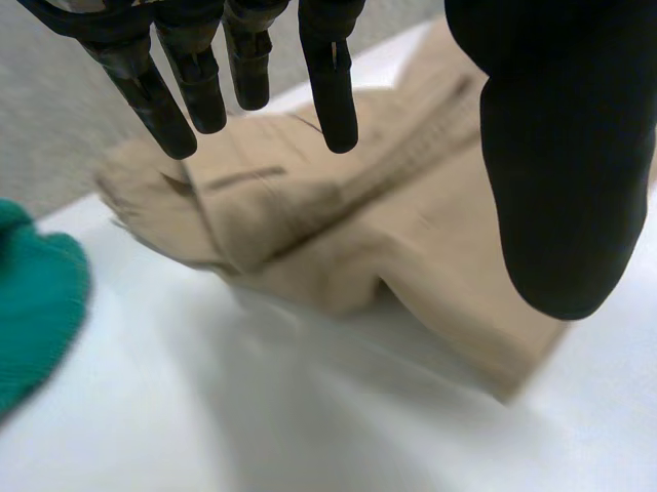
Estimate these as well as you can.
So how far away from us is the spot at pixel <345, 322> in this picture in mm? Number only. 282
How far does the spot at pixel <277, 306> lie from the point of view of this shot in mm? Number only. 306
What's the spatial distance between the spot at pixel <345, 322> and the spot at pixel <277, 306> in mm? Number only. 56
